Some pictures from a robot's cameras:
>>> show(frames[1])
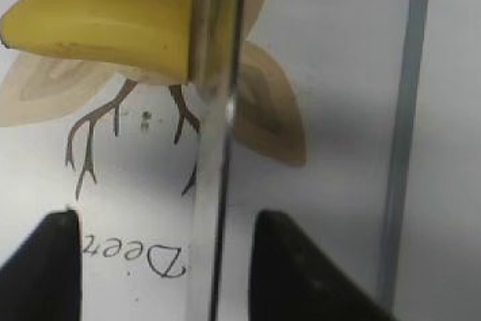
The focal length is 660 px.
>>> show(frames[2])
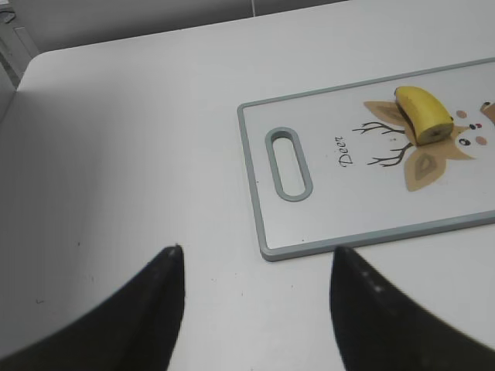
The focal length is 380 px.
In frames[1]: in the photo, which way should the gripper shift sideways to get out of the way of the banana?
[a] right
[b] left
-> a
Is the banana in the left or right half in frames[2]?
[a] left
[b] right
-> b
